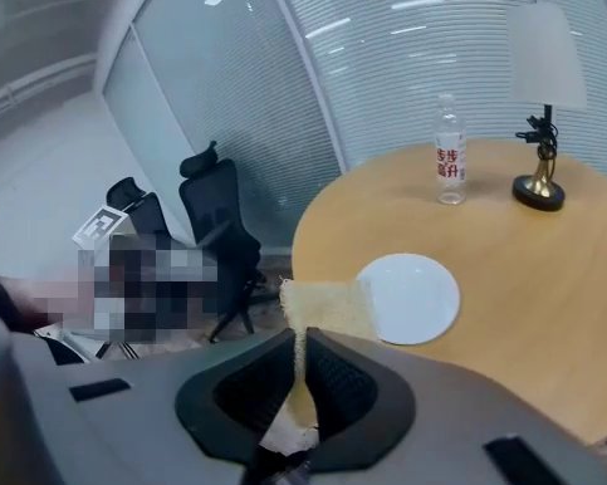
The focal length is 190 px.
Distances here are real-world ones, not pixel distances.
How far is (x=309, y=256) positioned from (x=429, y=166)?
506 millimetres

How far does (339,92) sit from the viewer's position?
2.396 ft

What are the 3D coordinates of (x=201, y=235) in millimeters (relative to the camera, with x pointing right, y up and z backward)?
(-701, 45, -1213)

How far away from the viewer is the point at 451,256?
264 millimetres

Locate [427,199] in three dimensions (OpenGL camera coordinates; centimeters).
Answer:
(30.2, 10.4, -40.3)

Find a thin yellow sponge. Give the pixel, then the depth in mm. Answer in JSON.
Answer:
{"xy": [328, 307], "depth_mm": 122}

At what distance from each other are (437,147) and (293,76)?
83.8 centimetres

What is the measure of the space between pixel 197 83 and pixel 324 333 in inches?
58.88

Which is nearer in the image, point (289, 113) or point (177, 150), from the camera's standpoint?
point (289, 113)

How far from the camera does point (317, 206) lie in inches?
23.09

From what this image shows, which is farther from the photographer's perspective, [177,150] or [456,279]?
[177,150]

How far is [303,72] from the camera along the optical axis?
0.723 m

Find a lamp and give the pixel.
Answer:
(541, 119)

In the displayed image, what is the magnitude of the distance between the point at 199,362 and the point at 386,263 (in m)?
0.304

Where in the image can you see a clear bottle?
(448, 170)

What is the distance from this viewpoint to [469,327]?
7.01 inches

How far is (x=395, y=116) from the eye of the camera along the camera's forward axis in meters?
0.706

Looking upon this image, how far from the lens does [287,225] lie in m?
1.467

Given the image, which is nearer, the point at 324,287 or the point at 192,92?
the point at 324,287

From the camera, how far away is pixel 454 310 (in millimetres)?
200
